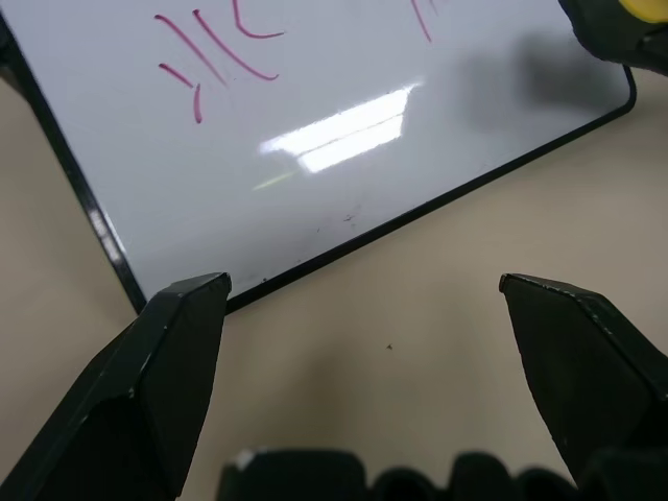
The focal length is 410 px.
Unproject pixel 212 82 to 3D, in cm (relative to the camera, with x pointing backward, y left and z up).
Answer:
(-15.1, 4.5, 6.2)

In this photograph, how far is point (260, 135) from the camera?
6.16 inches

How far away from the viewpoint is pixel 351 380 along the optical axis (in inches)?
5.53

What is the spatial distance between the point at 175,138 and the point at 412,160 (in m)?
0.10

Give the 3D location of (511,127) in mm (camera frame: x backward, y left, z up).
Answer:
(-202, -88, 61)

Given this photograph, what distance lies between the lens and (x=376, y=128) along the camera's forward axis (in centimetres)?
17.4

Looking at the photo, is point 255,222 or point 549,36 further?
point 549,36

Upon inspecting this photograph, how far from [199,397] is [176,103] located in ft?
0.36

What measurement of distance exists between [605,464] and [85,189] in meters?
0.15

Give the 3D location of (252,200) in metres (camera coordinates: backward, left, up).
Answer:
(-0.154, 0.031, 0.019)

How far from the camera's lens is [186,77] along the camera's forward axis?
0.15 metres

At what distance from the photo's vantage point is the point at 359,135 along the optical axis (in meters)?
0.17

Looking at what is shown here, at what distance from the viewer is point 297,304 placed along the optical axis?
0.16 metres

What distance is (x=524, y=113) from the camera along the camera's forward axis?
205 millimetres

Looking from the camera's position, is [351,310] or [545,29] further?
[545,29]

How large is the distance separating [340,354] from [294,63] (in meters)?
0.11

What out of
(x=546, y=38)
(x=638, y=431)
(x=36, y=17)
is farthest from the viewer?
(x=546, y=38)

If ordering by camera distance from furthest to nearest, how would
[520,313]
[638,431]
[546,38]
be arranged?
1. [546,38]
2. [520,313]
3. [638,431]

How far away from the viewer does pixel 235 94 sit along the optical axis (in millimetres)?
154

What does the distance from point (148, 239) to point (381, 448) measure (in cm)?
10.3

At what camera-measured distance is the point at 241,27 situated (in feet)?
0.51

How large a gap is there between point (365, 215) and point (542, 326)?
95 millimetres

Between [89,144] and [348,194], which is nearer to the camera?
[89,144]
